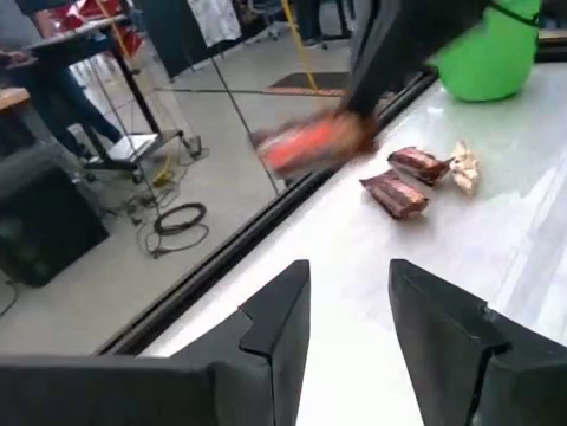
**Question:** How much distance separates the camera from point (7, 278)? A rough figure will do.
**Answer:** 2.2 meters

**Question:** Distance, point (7, 278) to point (350, 342)? A rough figure will do.
**Answer:** 2.5 meters

**Question:** Of point (238, 105) and point (559, 148), which is a longer way from the camera?
**Answer:** point (238, 105)

**Question:** Is point (350, 342) nearer to the camera than point (84, 316), or the other way round?
**Answer:** point (350, 342)

**Question:** How far away does point (523, 160) sit from the point where this was shot? A rough figure will do.
**Answer:** 0.4 meters

